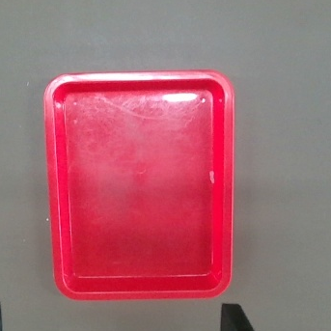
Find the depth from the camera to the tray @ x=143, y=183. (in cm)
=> 56.5cm.
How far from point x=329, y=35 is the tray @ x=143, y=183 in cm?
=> 34.4cm.
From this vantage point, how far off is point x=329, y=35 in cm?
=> 55.4cm.
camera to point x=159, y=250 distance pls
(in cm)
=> 58.0cm.
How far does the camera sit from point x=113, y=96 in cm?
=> 54.6cm.
